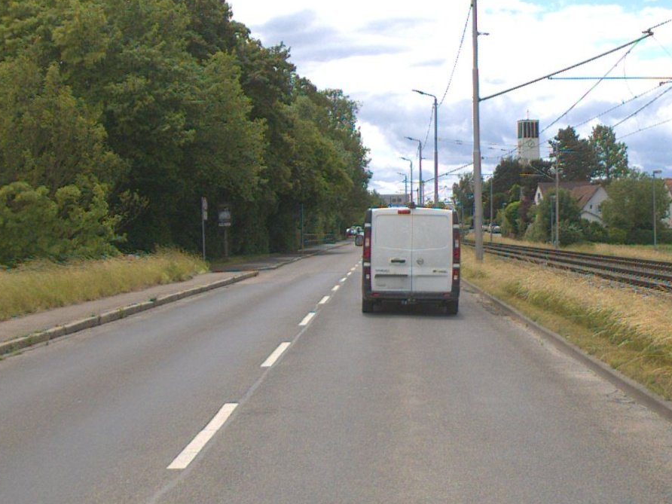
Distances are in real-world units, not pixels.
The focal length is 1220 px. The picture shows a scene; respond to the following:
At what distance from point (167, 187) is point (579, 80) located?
22973mm

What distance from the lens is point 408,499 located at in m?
7.09

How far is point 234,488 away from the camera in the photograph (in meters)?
7.40

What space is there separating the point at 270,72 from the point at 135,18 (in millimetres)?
11382

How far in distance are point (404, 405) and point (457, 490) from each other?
3.45 meters

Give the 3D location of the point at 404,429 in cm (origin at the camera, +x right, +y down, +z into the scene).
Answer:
(53, 132, 952)

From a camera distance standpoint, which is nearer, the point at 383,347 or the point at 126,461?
the point at 126,461

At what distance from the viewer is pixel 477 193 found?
36.9 metres

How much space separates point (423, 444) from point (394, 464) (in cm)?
56

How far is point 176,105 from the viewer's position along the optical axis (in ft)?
180

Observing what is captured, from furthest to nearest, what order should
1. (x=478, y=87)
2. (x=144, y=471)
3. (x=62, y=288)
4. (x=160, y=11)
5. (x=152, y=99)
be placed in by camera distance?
(x=160, y=11) > (x=152, y=99) > (x=478, y=87) > (x=62, y=288) > (x=144, y=471)

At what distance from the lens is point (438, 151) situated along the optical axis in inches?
2726

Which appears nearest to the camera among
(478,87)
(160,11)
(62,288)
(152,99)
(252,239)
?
(62,288)

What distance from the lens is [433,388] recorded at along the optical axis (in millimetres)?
11970

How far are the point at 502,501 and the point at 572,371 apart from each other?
6750 millimetres

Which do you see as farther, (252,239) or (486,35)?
(252,239)

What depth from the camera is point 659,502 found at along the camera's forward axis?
6.97 meters

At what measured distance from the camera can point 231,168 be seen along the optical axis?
54398mm

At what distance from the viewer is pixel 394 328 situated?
18944 mm

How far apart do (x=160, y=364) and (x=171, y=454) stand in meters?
6.31

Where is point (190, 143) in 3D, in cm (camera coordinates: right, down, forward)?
(-638, -457, 5421)

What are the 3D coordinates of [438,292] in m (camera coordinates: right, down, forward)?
(1.85, 0.70, 21.80)

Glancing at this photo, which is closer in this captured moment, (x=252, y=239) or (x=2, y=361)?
(x=2, y=361)
